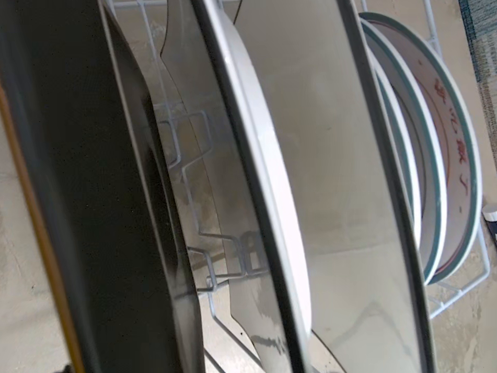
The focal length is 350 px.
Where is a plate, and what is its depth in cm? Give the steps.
Pixel: (416, 111)
Edges: (390, 42), (441, 253)
Size in pixels = sqrt((441 - 390)^2 + (253 - 42)^2) = 217 px
Physical size: about 10.8 cm
Depth = focal length * physical size / size in pixels = 350 * 10.8 / 217 = 17.4 cm
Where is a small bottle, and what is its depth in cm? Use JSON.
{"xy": [496, 218], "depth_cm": 50.9}
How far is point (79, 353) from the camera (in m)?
0.069
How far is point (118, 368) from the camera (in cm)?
7.7
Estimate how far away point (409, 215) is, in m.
0.104
